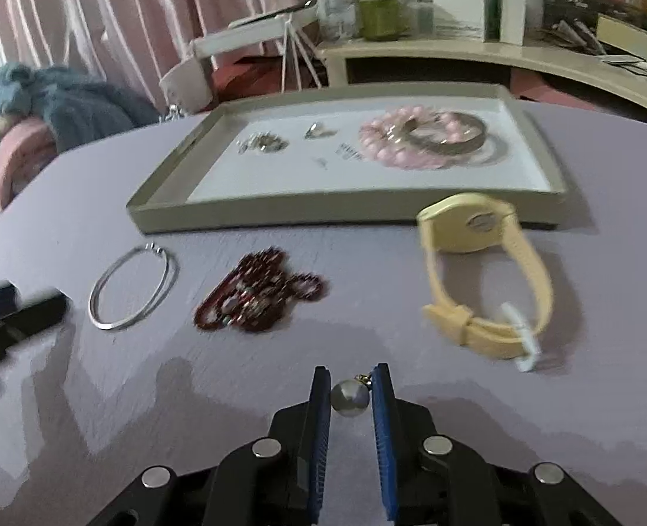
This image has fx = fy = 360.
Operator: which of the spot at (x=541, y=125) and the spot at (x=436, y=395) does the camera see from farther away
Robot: the spot at (x=541, y=125)
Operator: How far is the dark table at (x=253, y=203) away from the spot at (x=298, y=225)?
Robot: I don't see the dark table anywhere in the frame.
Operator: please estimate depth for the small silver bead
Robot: Roughly 113 millimeters.
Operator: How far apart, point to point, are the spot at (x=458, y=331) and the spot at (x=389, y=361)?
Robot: Close to 33 millimeters.
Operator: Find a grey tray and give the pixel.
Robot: (x=164, y=210)
